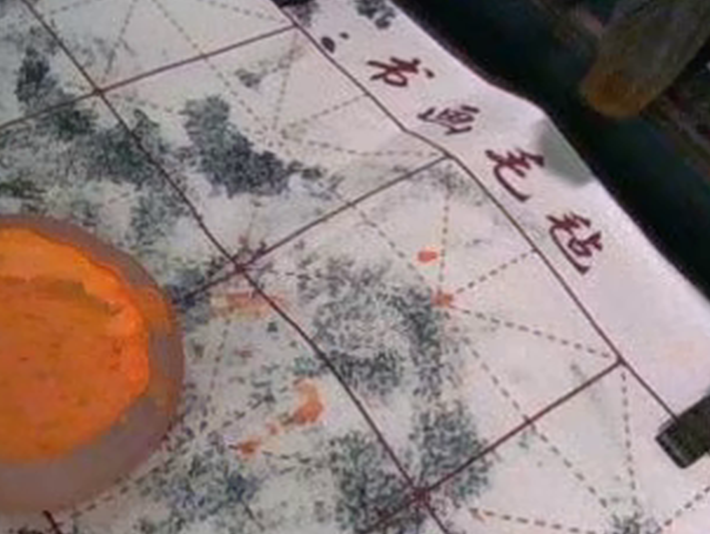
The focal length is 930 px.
What's the depth to the spot at column 518, row 248 in mm? Tell me briefly.
It's 349 millimetres away.
Depth check: which is nearer the camera, the spot at column 27, row 365 or the spot at column 494, row 137? Tell me briefly.
Pretty sure it's the spot at column 27, row 365.
does the spot at column 494, row 478 sit further than 700 millimetres away from the lens
(Y/N)
N
does the camera sit more than 580 millimetres from the spot at column 445, row 107
(Y/N)
N
